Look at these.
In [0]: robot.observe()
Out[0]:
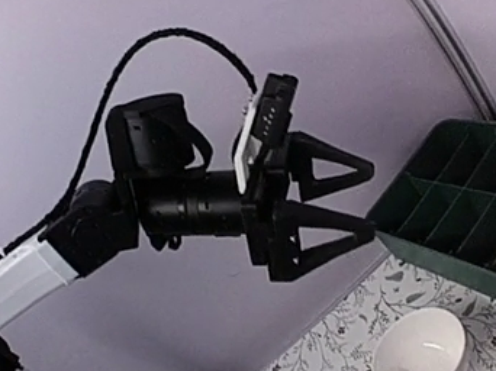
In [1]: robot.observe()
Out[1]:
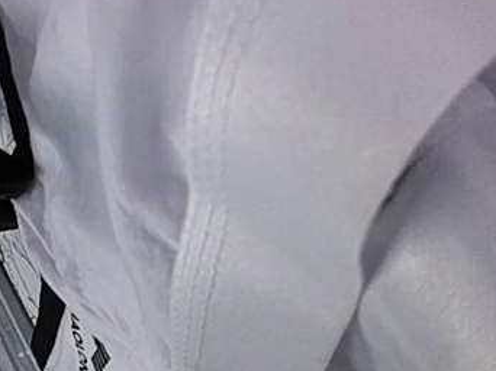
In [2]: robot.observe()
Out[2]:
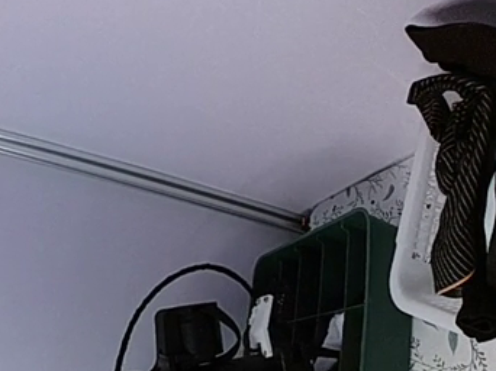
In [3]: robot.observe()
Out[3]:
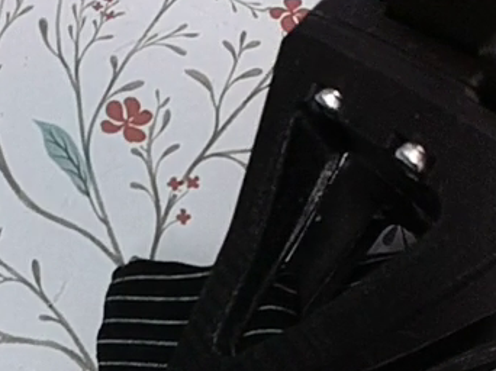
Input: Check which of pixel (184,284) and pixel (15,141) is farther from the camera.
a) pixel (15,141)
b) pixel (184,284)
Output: a
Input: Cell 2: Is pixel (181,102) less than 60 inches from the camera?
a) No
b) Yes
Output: b
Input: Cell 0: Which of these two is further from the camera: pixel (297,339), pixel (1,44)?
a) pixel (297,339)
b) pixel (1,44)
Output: a
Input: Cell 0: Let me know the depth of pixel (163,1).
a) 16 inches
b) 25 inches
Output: b
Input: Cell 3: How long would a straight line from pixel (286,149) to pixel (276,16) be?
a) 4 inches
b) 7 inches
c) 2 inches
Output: a
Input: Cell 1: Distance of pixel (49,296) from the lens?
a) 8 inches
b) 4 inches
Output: a
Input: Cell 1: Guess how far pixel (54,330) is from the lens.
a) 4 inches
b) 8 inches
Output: b
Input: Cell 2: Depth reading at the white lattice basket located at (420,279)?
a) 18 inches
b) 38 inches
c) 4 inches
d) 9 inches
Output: a
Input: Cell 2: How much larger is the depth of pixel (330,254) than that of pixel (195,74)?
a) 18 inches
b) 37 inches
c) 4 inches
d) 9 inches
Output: c
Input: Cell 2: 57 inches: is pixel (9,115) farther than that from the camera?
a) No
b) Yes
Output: a
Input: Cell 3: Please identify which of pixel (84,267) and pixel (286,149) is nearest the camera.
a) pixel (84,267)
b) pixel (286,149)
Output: b
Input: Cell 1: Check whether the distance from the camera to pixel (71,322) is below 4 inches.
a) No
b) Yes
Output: a
